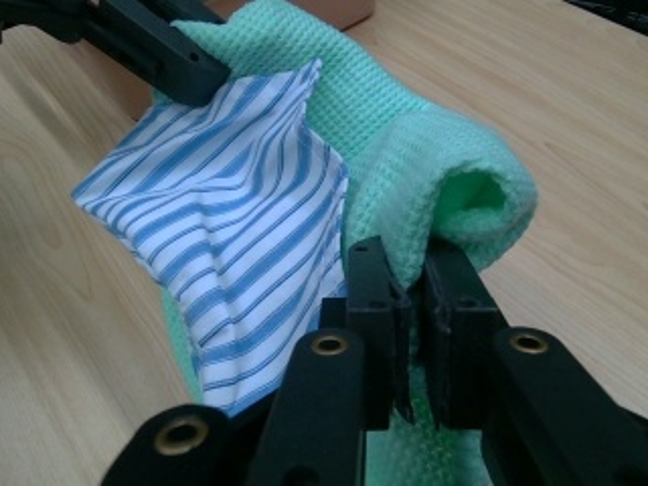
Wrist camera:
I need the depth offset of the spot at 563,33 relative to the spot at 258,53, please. My estimate is 23.1 centimeters.
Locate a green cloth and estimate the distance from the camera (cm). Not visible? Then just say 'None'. 442,173, 8.6 centimeters
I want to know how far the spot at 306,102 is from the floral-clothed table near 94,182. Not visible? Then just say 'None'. None
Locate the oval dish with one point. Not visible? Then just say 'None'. None
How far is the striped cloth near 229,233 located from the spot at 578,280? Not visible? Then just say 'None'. I'd say 20.8 centimeters.
